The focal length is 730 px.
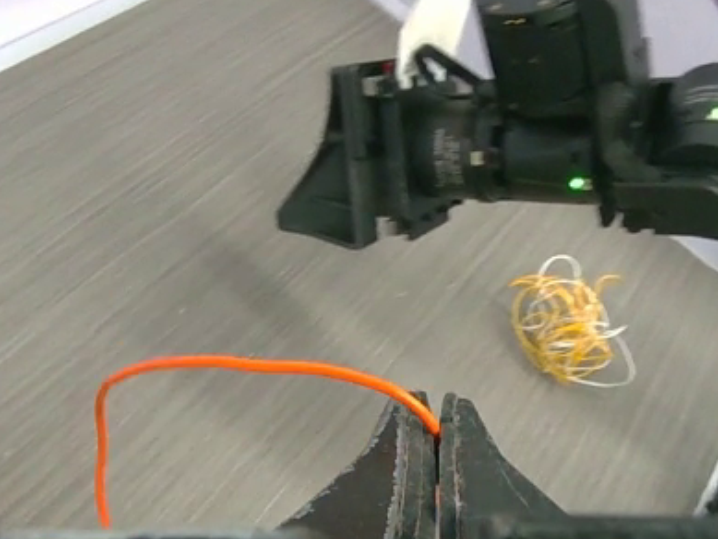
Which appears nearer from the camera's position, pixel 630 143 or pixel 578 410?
pixel 630 143

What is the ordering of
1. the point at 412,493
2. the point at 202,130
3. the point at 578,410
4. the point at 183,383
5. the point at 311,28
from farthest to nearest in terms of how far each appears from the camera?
the point at 311,28 → the point at 202,130 → the point at 578,410 → the point at 183,383 → the point at 412,493

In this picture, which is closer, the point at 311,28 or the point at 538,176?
the point at 538,176

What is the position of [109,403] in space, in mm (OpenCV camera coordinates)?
(-176, 96, 535)

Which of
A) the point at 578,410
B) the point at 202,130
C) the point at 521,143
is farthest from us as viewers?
the point at 202,130

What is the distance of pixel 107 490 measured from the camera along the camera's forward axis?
1.647ft

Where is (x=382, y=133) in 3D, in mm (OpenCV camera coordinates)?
(14, -73, 398)

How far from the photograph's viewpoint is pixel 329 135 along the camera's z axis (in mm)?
415

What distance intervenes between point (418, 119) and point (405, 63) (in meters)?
0.03

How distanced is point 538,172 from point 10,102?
1.600ft

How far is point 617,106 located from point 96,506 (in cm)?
41.0

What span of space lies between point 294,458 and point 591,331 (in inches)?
10.69

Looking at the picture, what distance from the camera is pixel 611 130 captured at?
0.33 metres

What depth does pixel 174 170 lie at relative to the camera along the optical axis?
0.66 m

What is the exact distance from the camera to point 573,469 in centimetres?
58.3

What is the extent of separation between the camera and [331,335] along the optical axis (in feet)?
1.98

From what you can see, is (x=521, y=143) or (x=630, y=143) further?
(x=521, y=143)

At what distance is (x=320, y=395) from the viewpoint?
0.57m

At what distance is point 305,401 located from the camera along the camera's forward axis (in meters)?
0.57

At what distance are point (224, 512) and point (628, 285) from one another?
0.44 m

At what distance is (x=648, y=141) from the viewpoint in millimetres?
334

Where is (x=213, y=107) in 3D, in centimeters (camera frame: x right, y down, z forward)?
(-13.2, -14.8, 70.4)

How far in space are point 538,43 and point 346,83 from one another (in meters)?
0.11
